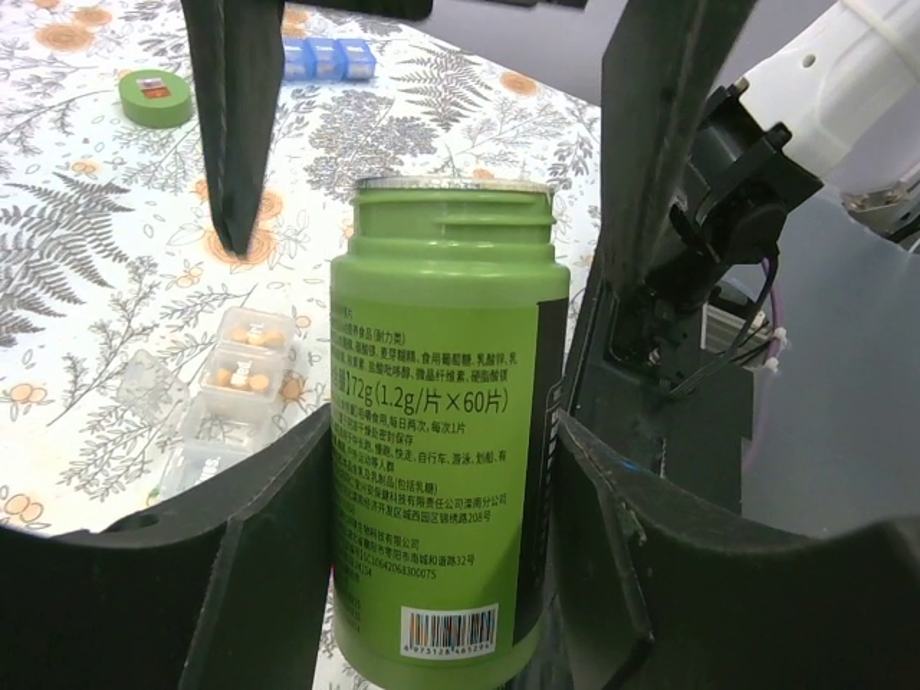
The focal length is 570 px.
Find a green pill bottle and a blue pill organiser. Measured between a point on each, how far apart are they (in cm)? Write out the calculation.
Green pill bottle: pixel (452, 286), depth ≈ 9.4 cm
Blue pill organiser: pixel (311, 58), depth ≈ 49.1 cm
Offset in the image plane ≈ 27.4 cm
Depth offset = 49.1 - 9.4 = 39.7 cm
Total distance = √(offset in the image plane² + depth offset²) = √(27.4² + 39.7²) = 48.2 cm
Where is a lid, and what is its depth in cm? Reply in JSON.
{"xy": [371, 183], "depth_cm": 10.0}
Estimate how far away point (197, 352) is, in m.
0.324
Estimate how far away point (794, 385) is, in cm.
42.9
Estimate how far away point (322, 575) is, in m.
0.121
